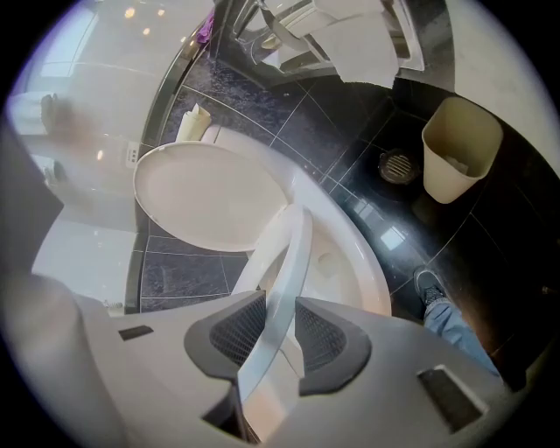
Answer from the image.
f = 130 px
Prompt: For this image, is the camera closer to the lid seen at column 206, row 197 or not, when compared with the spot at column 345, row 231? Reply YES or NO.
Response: NO

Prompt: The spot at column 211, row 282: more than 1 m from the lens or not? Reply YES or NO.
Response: NO

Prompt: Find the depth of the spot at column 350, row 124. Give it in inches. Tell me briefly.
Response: The spot at column 350, row 124 has a depth from the camera of 22 in.

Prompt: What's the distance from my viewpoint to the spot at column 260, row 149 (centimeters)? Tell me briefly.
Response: The spot at column 260, row 149 sits 38 cm from the camera.

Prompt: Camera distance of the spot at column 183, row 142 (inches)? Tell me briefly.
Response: The range from the camera to the spot at column 183, row 142 is 9 in.

